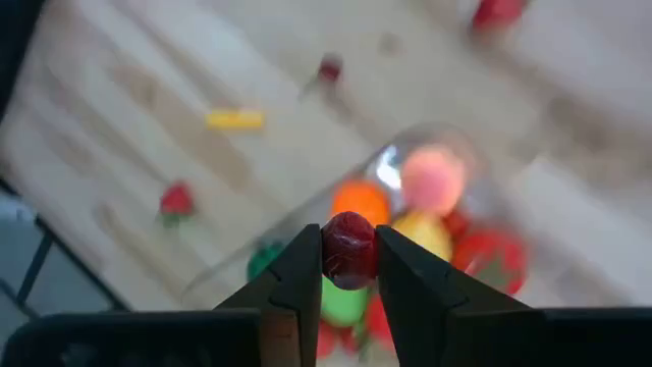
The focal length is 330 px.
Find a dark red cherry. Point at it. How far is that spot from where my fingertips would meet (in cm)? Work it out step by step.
Where the fingertips would meet: at (356, 238), depth: about 10.9 cm
Dark red cherry: at (348, 248), depth: about 10.0 cm
Ahead = object depth - fingertip depth = 10.0 - 10.9 = -0.9 cm
Right of the fingertips: about -0.3 cm
Down from the fingertips: about 0.1 cm
Total distance = sqrt(ahead^2 + right^2 + down^2) = sqrt((-0.9)^2 + (-0.3)^2 + 0.1^2) = 1.0 cm
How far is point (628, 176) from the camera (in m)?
0.254
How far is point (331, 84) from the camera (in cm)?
30.9
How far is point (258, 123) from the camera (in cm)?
33.8
